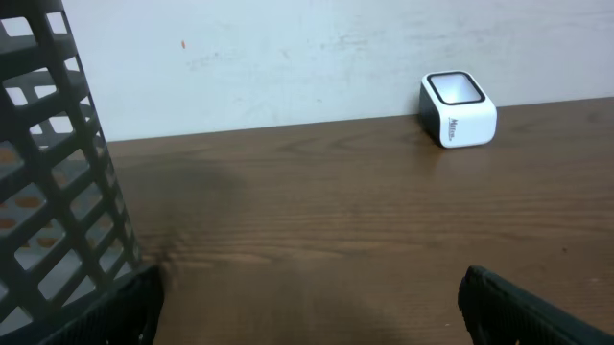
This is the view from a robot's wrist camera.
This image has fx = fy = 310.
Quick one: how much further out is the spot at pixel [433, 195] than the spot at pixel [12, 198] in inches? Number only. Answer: 9.6
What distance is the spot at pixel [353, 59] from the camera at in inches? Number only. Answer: 21.3
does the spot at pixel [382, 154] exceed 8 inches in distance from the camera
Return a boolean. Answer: true
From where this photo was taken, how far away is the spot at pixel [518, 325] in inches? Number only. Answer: 2.7
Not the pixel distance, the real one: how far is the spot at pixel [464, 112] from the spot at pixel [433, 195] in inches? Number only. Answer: 5.9
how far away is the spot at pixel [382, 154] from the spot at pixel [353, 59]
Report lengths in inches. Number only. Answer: 7.3
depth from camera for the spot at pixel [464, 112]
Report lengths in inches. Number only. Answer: 17.6
